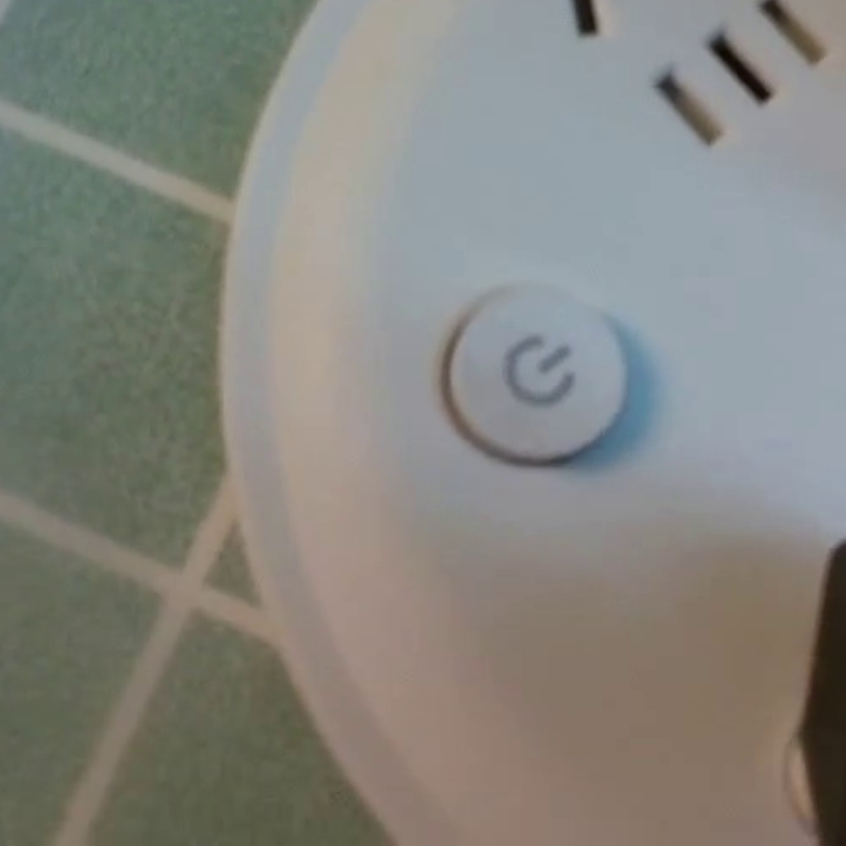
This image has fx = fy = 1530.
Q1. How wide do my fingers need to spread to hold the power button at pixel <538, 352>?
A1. 1.5 centimetres

